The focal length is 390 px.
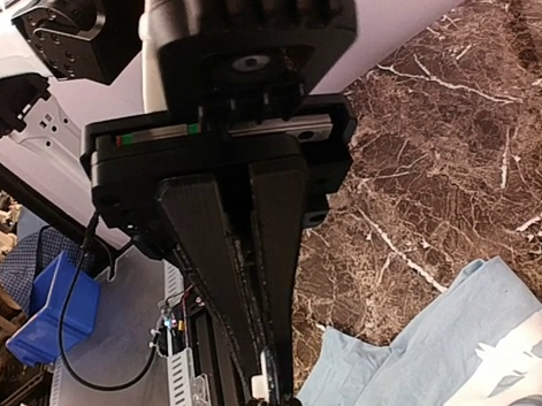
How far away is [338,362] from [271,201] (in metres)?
0.263

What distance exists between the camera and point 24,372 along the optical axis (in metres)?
2.038

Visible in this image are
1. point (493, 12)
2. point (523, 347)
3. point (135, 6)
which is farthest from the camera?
point (493, 12)

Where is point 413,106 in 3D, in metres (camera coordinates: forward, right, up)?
(0.518, 0.200, 0.136)

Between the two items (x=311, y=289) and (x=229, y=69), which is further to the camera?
(x=311, y=289)

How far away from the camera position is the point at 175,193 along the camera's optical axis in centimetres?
12.3

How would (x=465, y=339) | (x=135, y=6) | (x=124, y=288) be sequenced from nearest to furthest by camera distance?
(x=135, y=6)
(x=465, y=339)
(x=124, y=288)

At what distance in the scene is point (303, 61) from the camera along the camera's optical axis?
0.085 m

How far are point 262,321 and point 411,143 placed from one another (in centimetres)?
41.7

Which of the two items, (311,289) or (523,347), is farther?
(311,289)

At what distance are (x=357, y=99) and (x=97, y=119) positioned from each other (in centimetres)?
44.4

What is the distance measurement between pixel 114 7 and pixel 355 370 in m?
0.303

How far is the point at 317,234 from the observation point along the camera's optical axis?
48.7 centimetres

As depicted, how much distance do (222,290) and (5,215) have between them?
4.267ft

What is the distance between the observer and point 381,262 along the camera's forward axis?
0.401m

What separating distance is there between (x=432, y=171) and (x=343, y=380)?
0.253 meters

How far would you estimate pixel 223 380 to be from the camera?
16.83 inches

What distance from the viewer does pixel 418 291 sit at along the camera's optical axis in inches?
13.91

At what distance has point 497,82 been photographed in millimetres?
441

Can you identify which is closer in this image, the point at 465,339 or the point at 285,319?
the point at 285,319

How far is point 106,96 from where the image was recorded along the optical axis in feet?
2.042

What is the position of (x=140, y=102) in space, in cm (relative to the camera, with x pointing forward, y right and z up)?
(64.5, -22.5, 17.4)

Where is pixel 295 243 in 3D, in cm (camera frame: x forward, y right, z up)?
(12.7, 0.8, -1.3)
